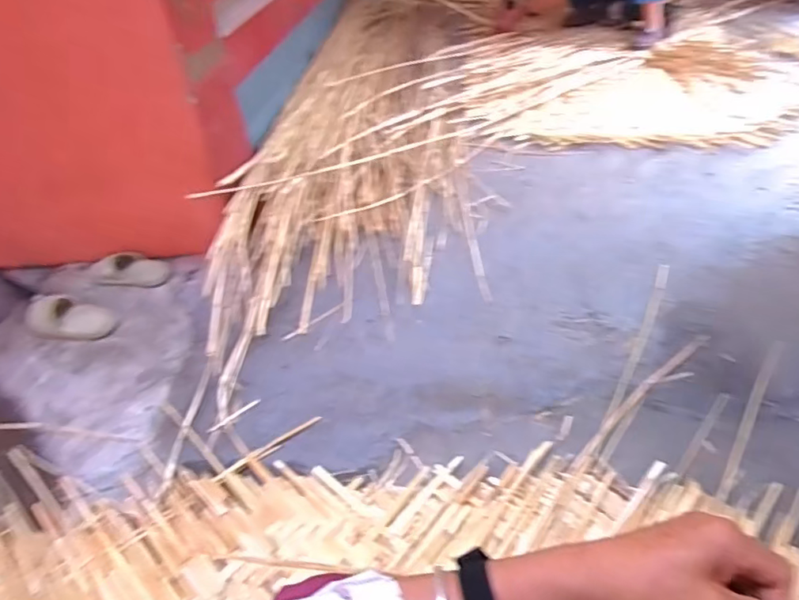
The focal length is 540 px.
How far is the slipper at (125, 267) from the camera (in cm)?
148.4
